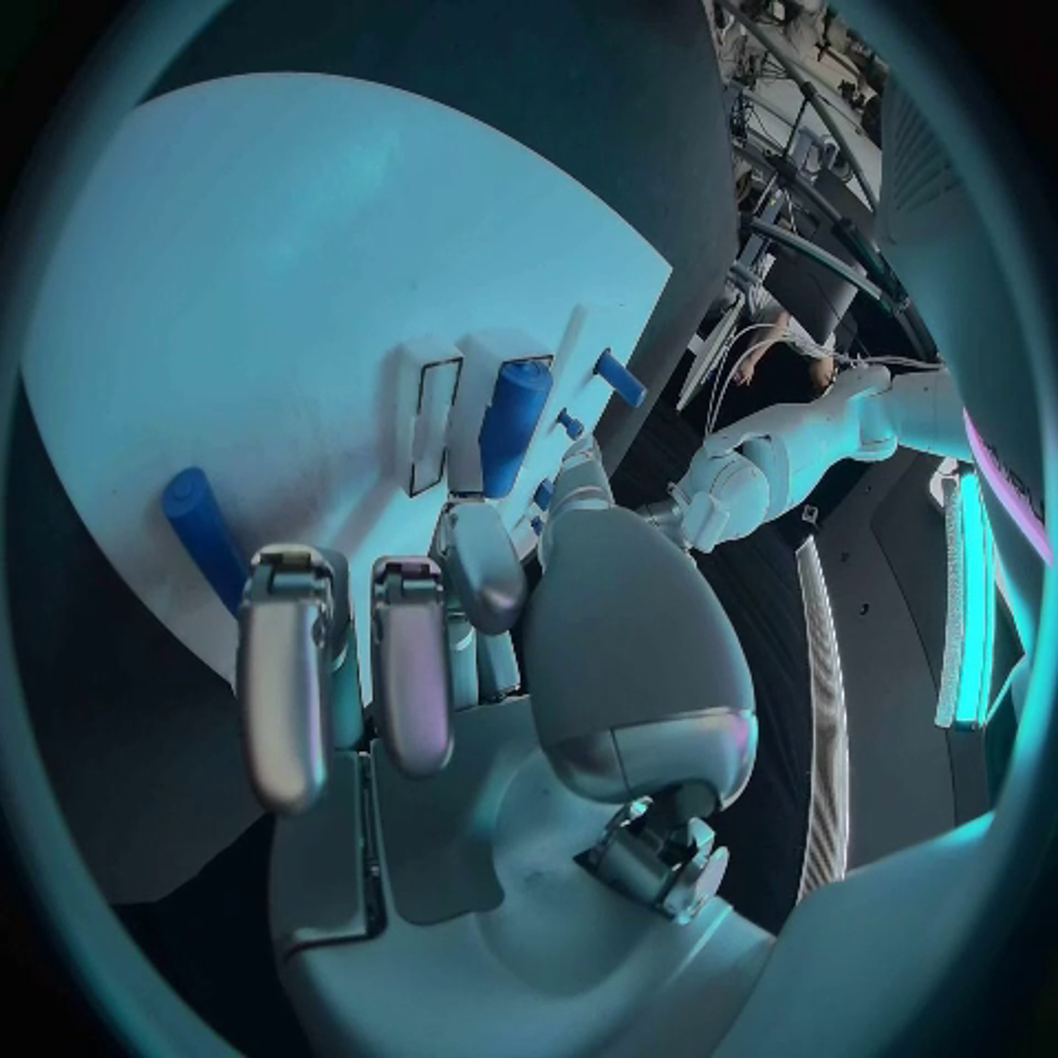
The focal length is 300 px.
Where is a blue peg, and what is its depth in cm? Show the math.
Position in the image: (514, 422)
Opposite edges: (483, 418), (531, 434)
Size in pixels = √((531 − 483)² + (434 − 418)²) = 51 px
True size ≈ 2.3 cm
Distance from the camera = focal length × true size / size in pixels = 300 × 2.3 / 51 = 13.5 cm
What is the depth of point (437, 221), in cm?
7.4
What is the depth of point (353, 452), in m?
0.104
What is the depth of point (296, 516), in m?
0.096
